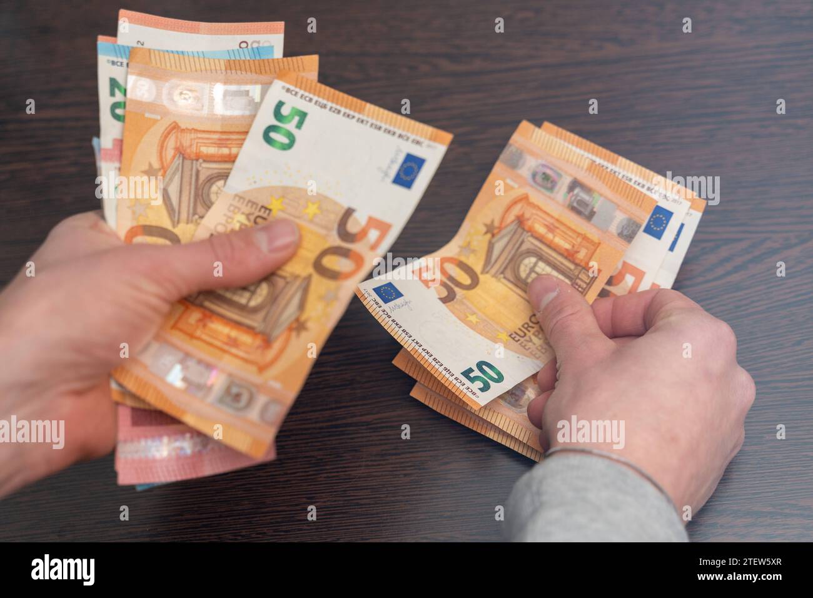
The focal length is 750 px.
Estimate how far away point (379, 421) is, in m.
0.331
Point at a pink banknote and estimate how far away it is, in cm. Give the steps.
Position in the image: (169, 449)
Opposite edges: (119, 443), (271, 459)
Span in pixels = sqrt((271 - 119)^2 + (459 - 443)^2) = 153 px
Actual span ≈ 6.2 cm
Distance = focal length * actual span / span in pixels = 750 * 6.2 / 153 = 30.4 cm
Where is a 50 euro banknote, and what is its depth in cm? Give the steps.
Position in the image: (314, 287)
Opposite edges: (194, 427), (373, 108)
Span in pixels = sqrt((373 - 194)^2 + (427 - 108)^2) = 366 px
Actual span ≈ 14.8 cm
Distance = focal length * actual span / span in pixels = 750 * 14.8 / 366 = 30.3 cm
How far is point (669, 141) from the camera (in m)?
0.380
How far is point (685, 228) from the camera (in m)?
0.362
